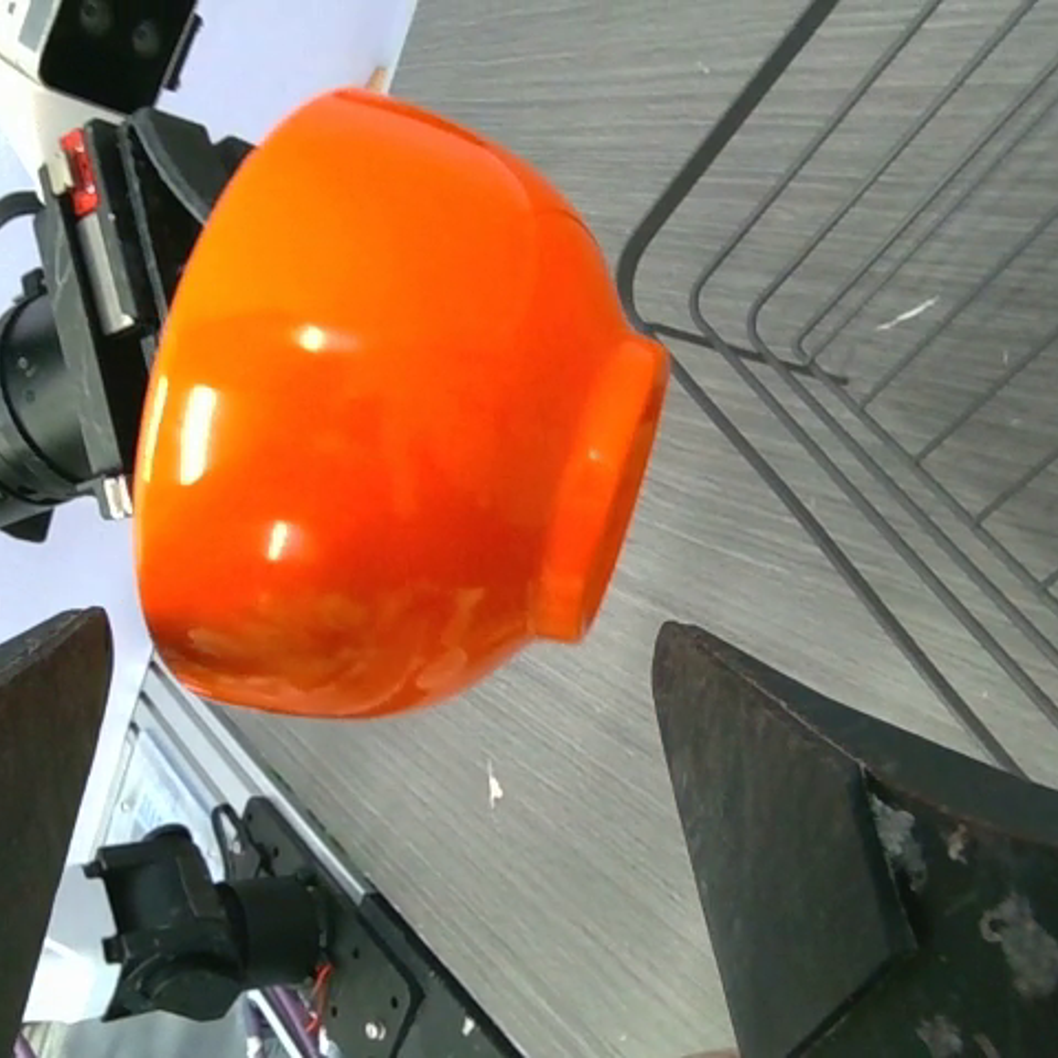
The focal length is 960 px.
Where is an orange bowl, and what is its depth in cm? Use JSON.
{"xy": [411, 380], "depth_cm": 12.6}
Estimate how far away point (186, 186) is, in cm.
22.0
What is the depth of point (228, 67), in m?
0.691
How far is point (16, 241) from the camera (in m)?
0.653
